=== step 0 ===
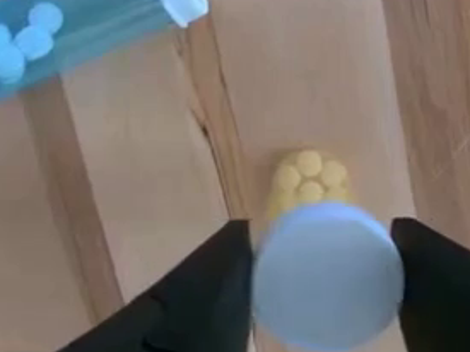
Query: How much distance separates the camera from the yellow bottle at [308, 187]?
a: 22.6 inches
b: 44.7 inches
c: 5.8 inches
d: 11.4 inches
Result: c
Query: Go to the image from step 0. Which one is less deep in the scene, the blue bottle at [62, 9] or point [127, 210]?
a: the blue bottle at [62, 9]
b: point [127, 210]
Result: a
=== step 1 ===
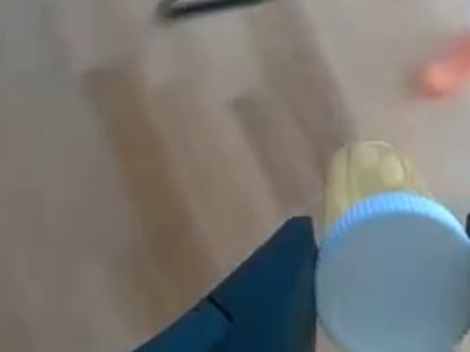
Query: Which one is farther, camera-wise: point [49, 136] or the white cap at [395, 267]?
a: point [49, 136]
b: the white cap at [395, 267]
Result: a
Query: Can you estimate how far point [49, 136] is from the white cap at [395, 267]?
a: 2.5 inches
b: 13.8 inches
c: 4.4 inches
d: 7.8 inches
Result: b
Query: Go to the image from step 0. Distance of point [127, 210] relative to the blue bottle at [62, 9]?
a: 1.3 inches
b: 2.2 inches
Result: b
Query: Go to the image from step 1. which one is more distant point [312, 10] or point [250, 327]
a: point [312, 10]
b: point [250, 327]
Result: a
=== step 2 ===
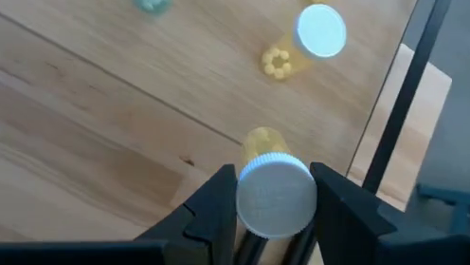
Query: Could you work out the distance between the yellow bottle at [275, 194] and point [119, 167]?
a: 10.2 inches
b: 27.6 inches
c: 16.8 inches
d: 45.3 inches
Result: a
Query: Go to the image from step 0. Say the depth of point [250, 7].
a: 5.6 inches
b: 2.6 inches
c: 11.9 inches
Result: a
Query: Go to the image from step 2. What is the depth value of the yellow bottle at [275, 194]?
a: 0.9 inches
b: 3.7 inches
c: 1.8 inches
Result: b
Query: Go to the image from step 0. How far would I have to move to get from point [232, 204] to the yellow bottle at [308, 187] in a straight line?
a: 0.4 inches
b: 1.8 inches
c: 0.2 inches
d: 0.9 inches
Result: d
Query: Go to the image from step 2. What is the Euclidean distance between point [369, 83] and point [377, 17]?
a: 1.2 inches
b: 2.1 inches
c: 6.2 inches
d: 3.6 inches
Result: b
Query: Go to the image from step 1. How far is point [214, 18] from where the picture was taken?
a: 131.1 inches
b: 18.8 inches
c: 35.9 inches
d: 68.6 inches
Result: b
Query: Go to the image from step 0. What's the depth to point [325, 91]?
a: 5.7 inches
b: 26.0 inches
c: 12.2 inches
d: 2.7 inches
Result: a
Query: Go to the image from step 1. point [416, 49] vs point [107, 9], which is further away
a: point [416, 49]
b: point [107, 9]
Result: b
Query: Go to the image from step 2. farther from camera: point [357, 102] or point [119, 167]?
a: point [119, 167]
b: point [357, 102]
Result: a
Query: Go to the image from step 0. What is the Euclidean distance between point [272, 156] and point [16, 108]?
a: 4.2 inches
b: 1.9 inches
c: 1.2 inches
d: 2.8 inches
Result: d
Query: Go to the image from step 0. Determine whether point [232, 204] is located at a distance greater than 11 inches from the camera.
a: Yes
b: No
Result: b
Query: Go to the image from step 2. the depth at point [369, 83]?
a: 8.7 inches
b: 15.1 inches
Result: a
